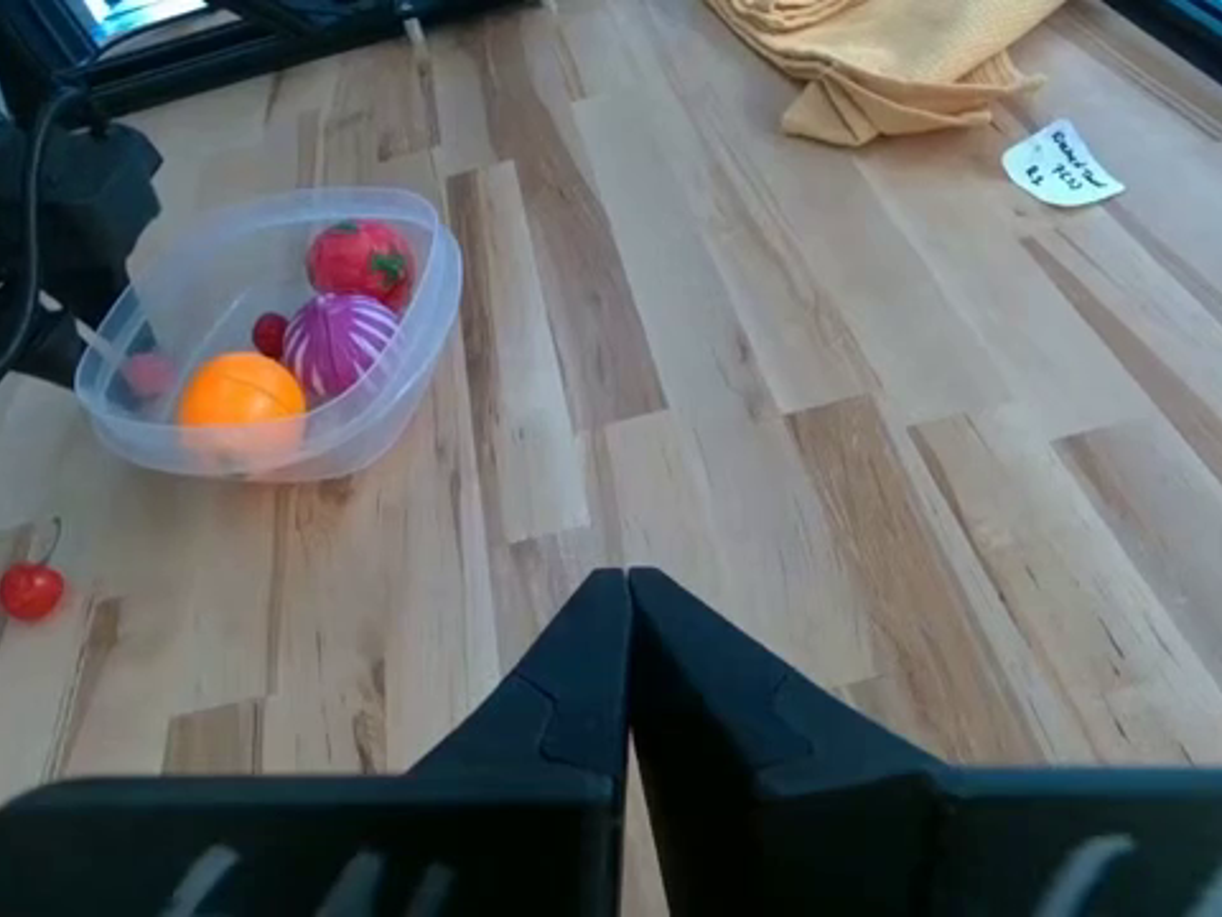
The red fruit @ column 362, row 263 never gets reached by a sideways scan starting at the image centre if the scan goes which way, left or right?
Right.
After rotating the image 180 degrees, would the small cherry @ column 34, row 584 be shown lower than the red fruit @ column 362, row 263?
No.
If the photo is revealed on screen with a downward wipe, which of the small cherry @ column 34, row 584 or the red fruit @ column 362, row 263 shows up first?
The red fruit.
